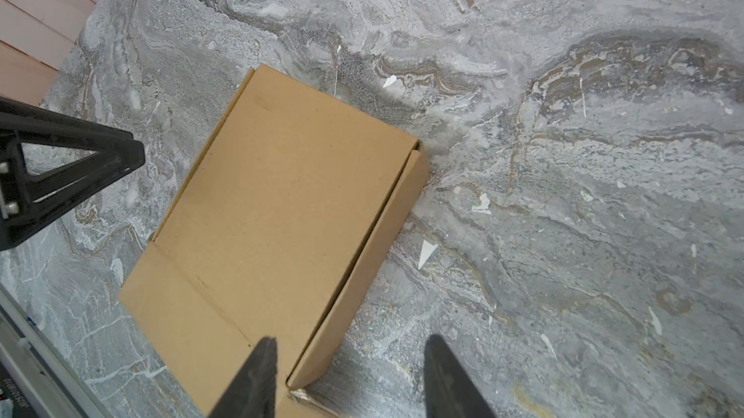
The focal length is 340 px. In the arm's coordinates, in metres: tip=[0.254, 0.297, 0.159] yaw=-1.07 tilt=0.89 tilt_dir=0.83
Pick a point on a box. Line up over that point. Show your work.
Box: at (262, 258)
Spot straight below the gripper: (429, 320)
Offset right in the image ≈ -0.095 m
Offset up in the image ≈ 0.036 m
Image right, in the arm's axes = (cos(yaw), sin(yaw)) = (cos(-1.07), sin(-1.07)) = (0.480, -0.877)
Image up, in the arm's axes = (-sin(yaw), cos(yaw)) = (0.877, 0.480)
Move = offset right * image right + offset up * image up = -0.095 * (0.480, -0.877) + 0.036 * (0.877, 0.480) = (-0.014, 0.101) m
Goal = tip + move = (0.254, 0.297) + (-0.014, 0.101) = (0.240, 0.398) m
Distance to move = sqrt((-0.014)^2 + 0.101^2) = 0.102 m
Lined up before moving (within 0.02 m)? 0.102 >= 0.02, so no
